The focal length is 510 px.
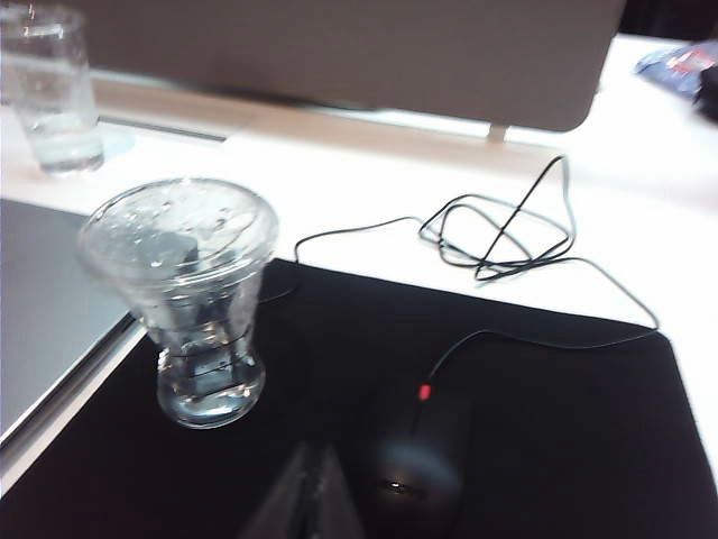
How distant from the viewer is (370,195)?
541mm

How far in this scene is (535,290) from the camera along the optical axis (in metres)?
0.42

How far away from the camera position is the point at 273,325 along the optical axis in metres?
0.37

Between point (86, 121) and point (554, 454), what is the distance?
0.53 m

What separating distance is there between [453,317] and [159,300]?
0.747 ft

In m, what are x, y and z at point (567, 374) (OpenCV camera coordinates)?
(0.136, 0.072, 0.346)

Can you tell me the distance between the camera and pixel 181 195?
26.3cm

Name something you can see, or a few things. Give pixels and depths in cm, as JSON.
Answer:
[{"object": "black mouse", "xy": [415, 456], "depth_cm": 25.6}]

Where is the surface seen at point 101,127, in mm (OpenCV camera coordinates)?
(-336, -179, 653)

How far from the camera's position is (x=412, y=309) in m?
0.39

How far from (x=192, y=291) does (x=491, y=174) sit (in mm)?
448

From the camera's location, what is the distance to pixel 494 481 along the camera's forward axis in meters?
0.28

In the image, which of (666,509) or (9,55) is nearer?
(666,509)

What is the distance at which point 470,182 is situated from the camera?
0.58 metres

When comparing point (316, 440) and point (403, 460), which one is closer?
point (403, 460)

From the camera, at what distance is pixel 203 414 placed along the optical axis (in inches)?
11.58

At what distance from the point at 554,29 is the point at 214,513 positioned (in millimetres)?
577

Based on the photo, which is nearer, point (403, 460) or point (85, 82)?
point (403, 460)
